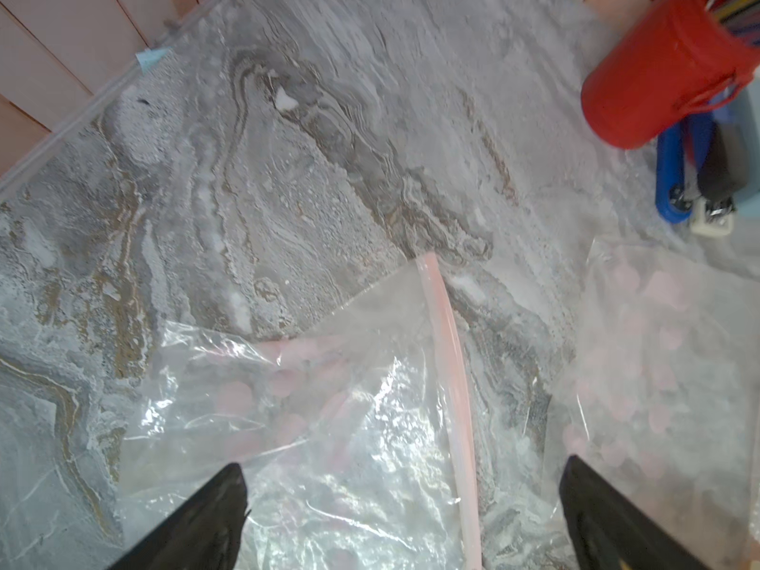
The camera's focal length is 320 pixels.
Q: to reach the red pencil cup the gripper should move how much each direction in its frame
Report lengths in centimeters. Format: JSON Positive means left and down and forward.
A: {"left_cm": -20.5, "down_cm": -12.6, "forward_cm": 22.2}
